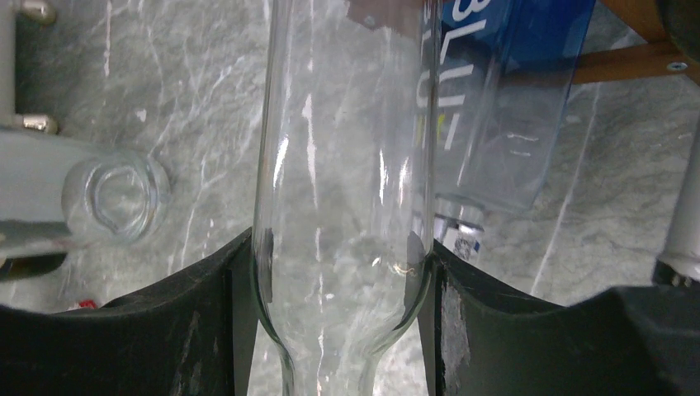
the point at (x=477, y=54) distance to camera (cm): 17.6
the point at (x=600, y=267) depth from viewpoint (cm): 24.3
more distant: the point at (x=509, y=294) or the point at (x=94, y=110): point at (x=94, y=110)
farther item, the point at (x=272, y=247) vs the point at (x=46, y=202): point at (x=46, y=202)
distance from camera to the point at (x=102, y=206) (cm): 34.7
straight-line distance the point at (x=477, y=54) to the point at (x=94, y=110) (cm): 38.8
